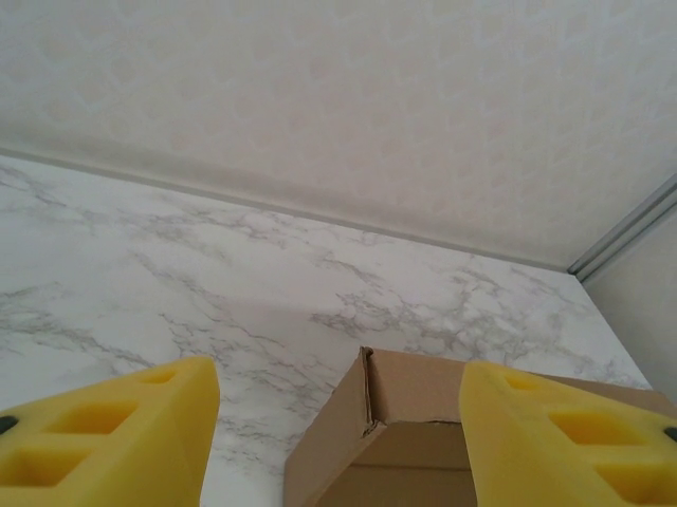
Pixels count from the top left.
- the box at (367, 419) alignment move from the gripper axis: 1.4cm right and 11.8cm down.
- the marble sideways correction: 21.0cm left.
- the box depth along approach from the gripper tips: 8.2cm.
